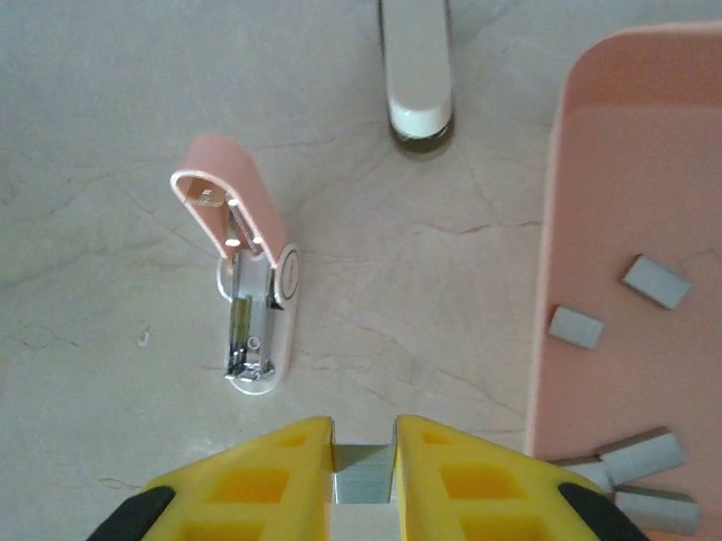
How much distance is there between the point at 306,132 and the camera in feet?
0.650

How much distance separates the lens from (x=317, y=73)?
0.650ft

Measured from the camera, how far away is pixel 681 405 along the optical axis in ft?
0.543

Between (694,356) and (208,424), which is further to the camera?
(208,424)

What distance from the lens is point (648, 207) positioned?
17.1cm

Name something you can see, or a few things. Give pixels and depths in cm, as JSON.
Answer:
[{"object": "pink stapler", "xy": [256, 295], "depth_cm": 17.8}, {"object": "salmon tray", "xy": [587, 192], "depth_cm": 17.5}]

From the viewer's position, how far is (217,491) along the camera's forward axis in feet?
0.214

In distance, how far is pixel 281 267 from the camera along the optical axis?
0.563 feet

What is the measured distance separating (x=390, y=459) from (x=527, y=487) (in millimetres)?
37

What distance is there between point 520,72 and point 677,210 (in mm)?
82

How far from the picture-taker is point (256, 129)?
0.203m

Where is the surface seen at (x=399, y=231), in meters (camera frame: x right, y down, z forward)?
(0.019, -0.017, 0.189)

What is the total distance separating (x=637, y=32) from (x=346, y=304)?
13.8 cm

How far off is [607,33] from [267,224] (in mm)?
155

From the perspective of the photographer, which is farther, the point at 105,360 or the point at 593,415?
the point at 105,360

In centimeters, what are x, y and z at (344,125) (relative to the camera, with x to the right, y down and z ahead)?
(-0.5, -6.4, 19.5)

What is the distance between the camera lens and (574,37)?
0.178 meters

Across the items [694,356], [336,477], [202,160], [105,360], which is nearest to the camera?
[336,477]
